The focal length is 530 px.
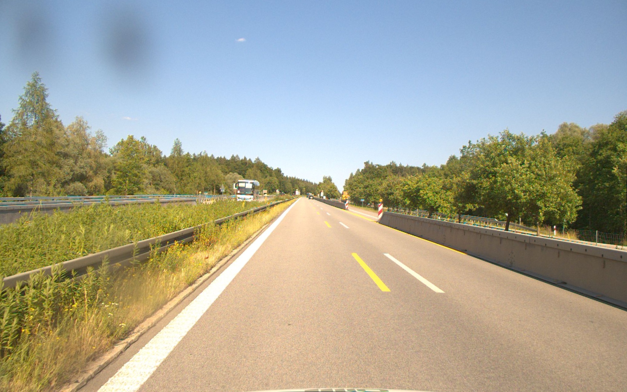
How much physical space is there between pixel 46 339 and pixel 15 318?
310 millimetres

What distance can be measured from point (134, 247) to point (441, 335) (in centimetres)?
431

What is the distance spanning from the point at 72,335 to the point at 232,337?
179 centimetres

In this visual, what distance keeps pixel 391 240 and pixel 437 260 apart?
5986mm

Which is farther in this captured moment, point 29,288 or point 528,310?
point 528,310

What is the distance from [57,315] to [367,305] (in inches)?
169

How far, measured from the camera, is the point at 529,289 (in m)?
9.09

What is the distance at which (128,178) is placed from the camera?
66088 mm

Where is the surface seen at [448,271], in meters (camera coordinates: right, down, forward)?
(2.80, 1.62, 11.37)

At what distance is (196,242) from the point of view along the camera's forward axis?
1163 centimetres

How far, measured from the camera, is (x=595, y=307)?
760 centimetres

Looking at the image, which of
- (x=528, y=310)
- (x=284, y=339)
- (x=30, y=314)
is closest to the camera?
(x=30, y=314)

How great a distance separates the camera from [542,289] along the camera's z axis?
9.11 m

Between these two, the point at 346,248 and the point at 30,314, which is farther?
the point at 346,248

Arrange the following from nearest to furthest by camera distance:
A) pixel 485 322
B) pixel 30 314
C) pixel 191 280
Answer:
pixel 30 314 < pixel 485 322 < pixel 191 280

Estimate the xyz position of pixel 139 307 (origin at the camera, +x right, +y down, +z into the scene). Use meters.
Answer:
(-2.11, 1.29, 6.20)

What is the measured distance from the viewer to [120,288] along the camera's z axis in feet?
21.2

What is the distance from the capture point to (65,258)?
18.9 feet

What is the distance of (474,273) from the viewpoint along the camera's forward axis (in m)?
11.0

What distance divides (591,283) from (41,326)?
810cm

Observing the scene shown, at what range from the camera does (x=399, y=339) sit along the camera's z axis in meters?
5.79

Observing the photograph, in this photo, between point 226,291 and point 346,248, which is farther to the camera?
point 346,248

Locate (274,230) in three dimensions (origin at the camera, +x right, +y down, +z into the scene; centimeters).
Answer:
(-196, 159, 2358)
